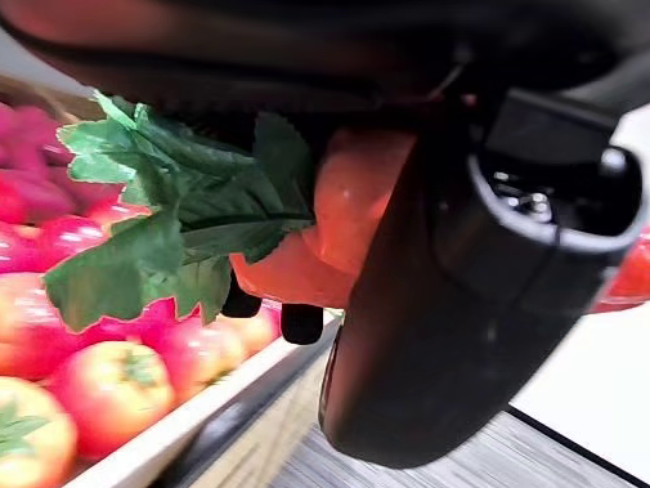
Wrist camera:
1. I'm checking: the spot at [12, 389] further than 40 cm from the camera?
No.
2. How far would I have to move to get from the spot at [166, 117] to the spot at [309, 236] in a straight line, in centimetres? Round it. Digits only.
4
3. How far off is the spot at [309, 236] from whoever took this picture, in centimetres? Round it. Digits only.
9
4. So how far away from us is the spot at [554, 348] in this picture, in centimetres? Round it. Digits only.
6
